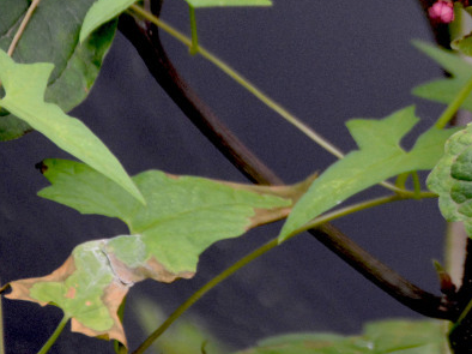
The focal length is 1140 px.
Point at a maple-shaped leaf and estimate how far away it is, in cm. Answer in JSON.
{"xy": [145, 240], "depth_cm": 29.7}
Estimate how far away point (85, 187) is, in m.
0.308
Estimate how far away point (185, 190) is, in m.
0.312
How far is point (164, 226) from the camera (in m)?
0.302
